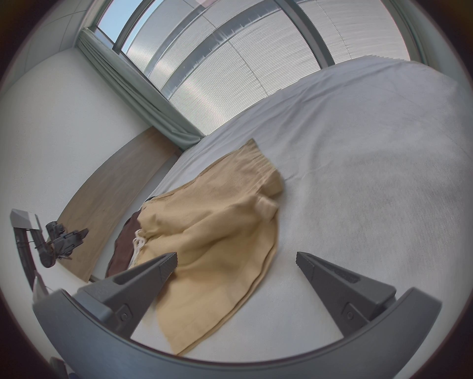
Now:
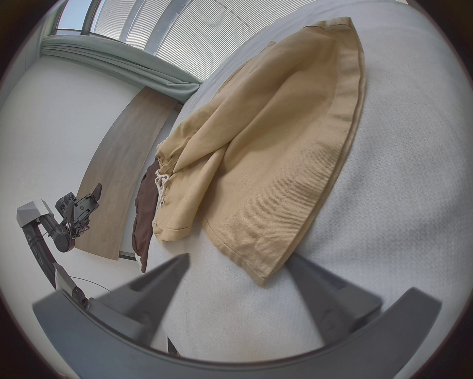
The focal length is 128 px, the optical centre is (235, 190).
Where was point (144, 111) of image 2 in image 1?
[145, 150]
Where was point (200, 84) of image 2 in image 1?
[201, 138]
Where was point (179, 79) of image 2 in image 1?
[184, 129]
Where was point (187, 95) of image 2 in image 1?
[187, 145]
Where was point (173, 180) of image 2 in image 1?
[146, 248]
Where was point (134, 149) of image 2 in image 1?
[127, 185]
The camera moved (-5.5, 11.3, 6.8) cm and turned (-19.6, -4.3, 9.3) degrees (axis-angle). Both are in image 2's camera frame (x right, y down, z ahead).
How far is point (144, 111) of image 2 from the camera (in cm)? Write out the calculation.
Match in image 1: (145, 150)
Lens distortion: too large to triangulate
Depth ≈ 87.5 cm
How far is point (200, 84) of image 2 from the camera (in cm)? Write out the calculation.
Match in image 1: (201, 138)
Lens distortion: too large to triangulate
Depth ≈ 95.1 cm
